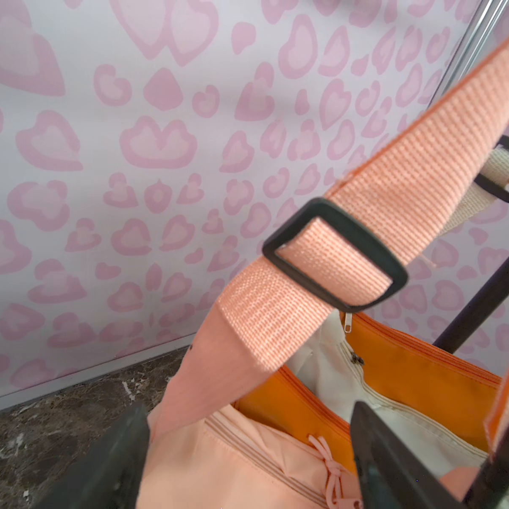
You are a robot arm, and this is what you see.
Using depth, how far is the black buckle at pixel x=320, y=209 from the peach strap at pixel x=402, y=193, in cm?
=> About 2.4 cm
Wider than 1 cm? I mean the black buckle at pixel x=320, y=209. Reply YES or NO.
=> YES
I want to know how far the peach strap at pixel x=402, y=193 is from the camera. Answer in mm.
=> About 85 mm
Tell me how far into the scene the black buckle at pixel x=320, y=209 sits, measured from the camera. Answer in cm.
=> About 8.8 cm
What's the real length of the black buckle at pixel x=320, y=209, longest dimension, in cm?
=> About 4.2 cm
